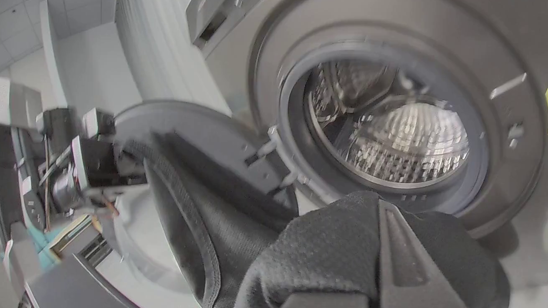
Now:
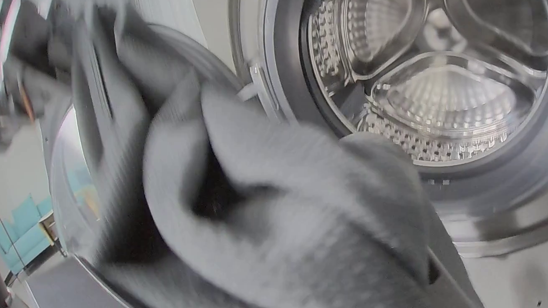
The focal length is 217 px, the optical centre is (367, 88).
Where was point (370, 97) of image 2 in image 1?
[358, 125]
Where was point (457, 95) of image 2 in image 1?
[427, 123]
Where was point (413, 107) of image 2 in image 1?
[393, 133]
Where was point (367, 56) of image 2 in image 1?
[354, 93]
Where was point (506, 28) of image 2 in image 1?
hidden
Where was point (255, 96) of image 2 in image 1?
[274, 149]
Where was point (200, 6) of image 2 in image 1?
[219, 79]
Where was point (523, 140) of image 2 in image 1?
[457, 175]
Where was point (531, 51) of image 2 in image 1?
hidden
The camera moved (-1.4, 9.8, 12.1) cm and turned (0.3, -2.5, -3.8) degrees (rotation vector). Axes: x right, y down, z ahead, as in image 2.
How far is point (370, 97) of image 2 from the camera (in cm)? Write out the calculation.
Same point in image 1: (358, 125)
Lens distortion: small
With the camera's turn undone = (358, 125) rotated by (-0.3, 2.5, 3.8) degrees = (365, 126)
Disparity in y = 126 - 97 = 29 px
Pixels from centre = 126 - 88 = 38 px
Depth = (focal length * move down - pixels from centre * move ahead) / disparity = (217 * 9.8 - 38 * 12.1) / 29 = (2126.6 - 459.8) / 29 = 1666.8 / 29 = 57.5 cm
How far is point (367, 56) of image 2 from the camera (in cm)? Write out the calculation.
Same point in image 1: (354, 93)
Lens distortion: small
With the camera's turn undone = (354, 93) rotated by (-0.3, 2.5, 3.8) degrees = (363, 94)
Disparity in y = 94 - 56 = 38 px
Pixels from centre = 94 - 88 = 6 px
Depth = (focal length * move down - pixels from centre * move ahead) / disparity = (217 * 9.8 - 6 * 12.1) / 38 = (2126.6 - 72.6) / 38 = 2054 / 38 = 54.1 cm
